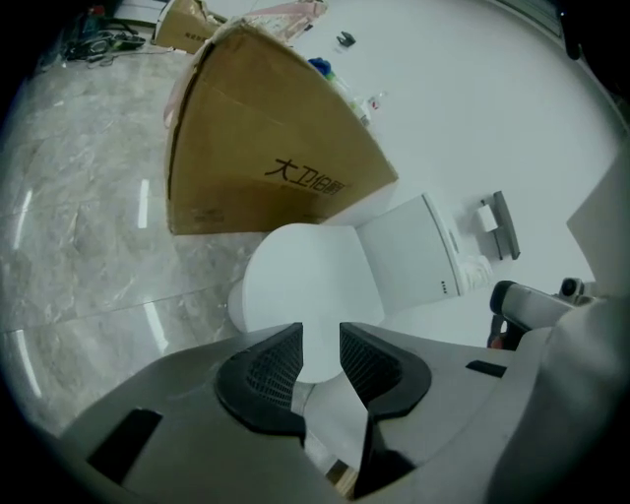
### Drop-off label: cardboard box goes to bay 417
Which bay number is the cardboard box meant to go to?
Bay 417

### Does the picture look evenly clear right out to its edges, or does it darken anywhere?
It darkens to black at the corners, with a round, wide-angle look.

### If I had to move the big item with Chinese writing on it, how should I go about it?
Grip it with both hands and slide it gently.

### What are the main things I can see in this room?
A toilet, cardboard boxes, a toilet paper holder, a tiled floor and gripper jaws.

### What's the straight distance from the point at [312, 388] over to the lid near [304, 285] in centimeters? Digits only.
71.5

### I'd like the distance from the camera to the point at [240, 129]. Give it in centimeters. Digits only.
21.6

